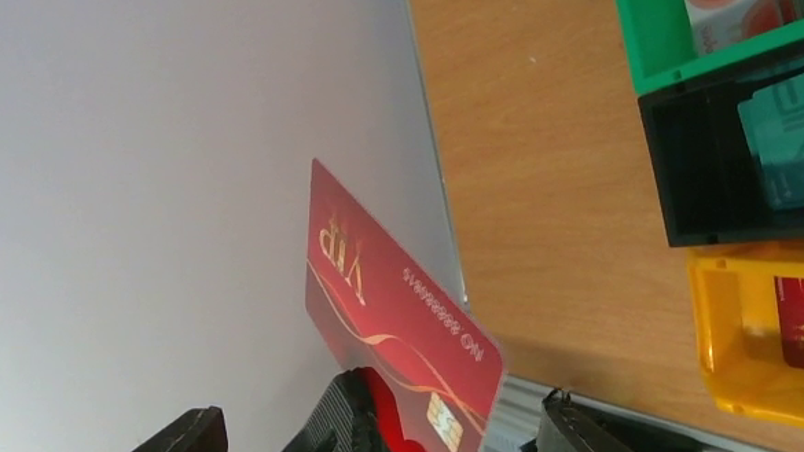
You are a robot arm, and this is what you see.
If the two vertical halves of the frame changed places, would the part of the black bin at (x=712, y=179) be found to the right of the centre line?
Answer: No.
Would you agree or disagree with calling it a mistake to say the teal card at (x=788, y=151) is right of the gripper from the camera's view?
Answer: Disagree.
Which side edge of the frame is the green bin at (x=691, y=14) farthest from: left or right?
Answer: Left.
